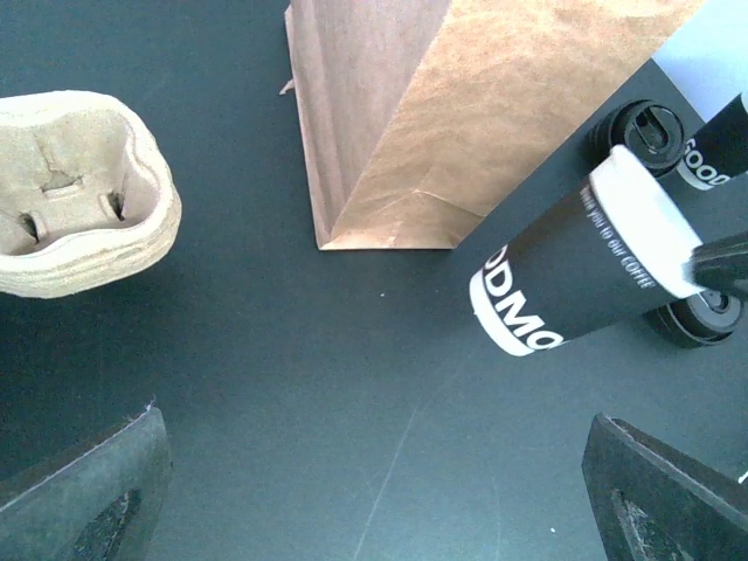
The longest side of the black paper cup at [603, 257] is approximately 115 mm.
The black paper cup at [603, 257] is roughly 68 mm across.
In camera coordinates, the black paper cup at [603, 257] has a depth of 219 mm.
